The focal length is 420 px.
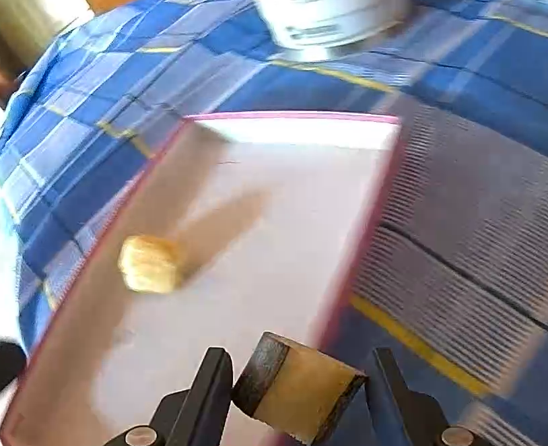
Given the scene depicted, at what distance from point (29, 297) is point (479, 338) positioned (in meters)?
0.364

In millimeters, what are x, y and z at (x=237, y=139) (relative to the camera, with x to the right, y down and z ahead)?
(-30, -69, 335)

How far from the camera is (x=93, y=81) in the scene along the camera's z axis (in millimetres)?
631

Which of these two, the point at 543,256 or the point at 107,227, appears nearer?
the point at 543,256

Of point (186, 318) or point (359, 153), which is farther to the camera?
point (359, 153)

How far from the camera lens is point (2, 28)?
10.339 ft

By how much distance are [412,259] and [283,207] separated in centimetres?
9.4

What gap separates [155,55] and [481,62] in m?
0.459

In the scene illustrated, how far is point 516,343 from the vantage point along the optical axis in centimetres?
17.0

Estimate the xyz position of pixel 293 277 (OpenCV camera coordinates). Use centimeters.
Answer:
(1.1, 3.1, 23.6)

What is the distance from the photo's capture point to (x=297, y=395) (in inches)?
3.87

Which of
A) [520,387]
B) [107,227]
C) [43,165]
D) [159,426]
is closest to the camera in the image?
[159,426]

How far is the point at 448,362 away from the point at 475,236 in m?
0.075

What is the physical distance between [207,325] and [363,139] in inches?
6.19

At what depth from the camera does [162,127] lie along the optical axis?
15.70 inches

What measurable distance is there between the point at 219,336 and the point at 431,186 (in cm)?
15.6

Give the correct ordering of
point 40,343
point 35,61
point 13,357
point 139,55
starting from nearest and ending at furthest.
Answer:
point 13,357
point 40,343
point 139,55
point 35,61

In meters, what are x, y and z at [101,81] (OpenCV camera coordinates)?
(-0.284, -0.233, 0.610)

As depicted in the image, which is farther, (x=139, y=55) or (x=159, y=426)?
(x=139, y=55)

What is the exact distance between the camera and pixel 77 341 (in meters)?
0.267

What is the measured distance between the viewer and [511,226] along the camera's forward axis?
8.15 inches

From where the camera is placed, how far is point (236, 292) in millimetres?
245

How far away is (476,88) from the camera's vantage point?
276mm
